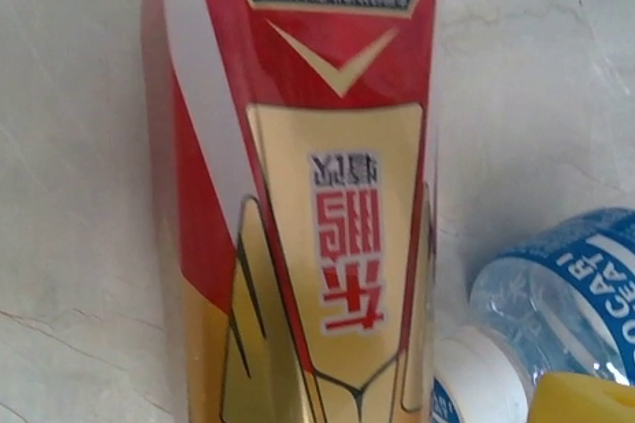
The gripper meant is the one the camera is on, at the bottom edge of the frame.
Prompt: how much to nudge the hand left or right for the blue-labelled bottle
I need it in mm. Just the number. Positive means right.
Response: +94

